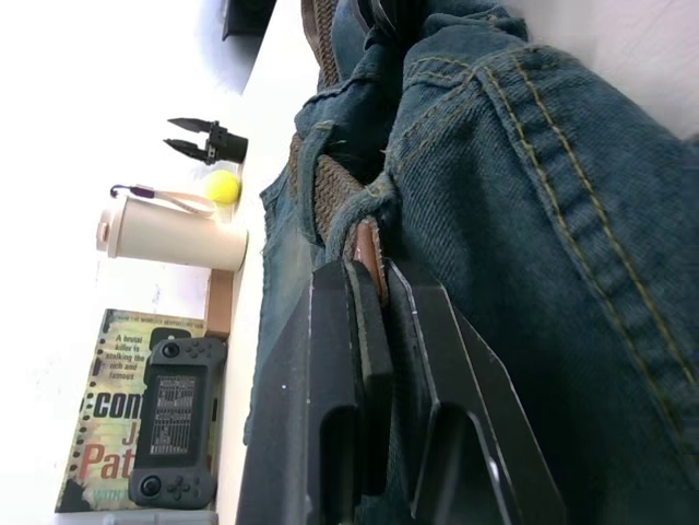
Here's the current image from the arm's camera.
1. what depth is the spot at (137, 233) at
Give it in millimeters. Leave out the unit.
561
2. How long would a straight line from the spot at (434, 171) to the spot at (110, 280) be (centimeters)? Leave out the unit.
67.7
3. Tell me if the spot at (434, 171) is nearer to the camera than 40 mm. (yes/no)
No.
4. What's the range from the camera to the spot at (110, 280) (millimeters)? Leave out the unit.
654
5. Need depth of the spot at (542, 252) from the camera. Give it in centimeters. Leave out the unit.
8.7
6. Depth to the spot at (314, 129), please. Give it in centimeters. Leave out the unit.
16.1
